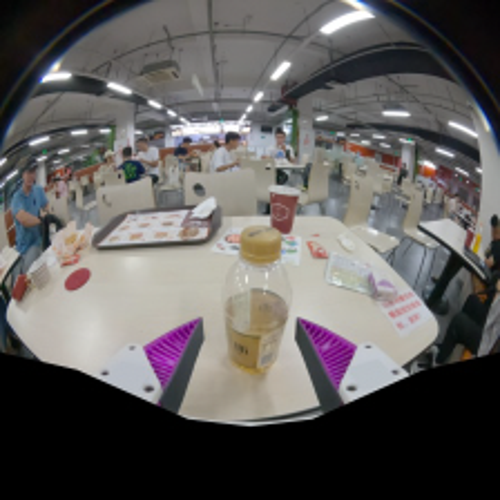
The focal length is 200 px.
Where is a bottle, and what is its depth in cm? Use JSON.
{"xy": [260, 306], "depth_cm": 13.5}
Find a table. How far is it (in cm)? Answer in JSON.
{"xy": [135, 302], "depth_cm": 29.7}
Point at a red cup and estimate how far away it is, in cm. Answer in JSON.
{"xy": [282, 210], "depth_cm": 51.5}
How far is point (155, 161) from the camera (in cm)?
272.0
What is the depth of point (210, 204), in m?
0.65
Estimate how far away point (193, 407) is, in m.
0.16
